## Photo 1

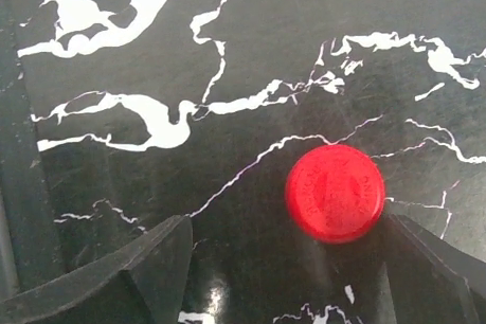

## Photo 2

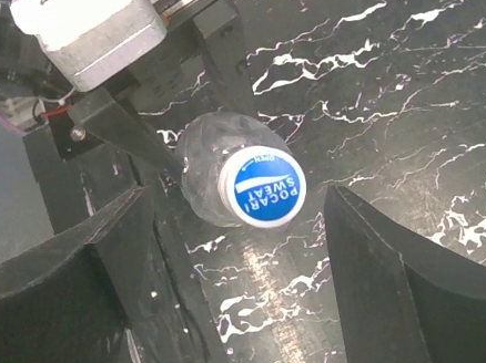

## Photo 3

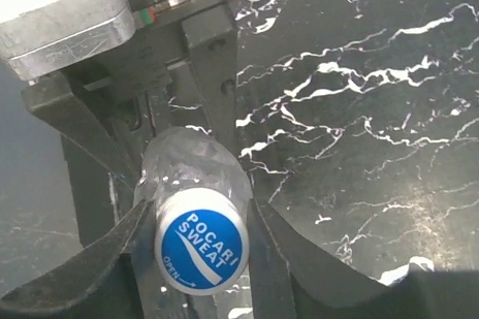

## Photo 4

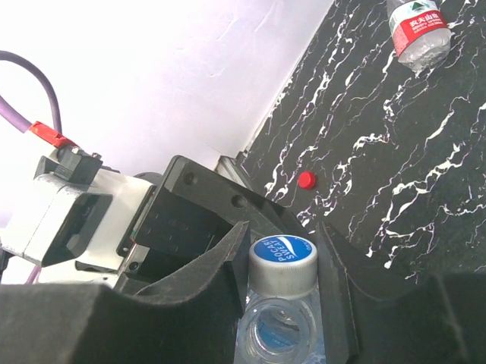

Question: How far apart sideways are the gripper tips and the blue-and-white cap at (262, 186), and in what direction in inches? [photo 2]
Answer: 0.3 inches right

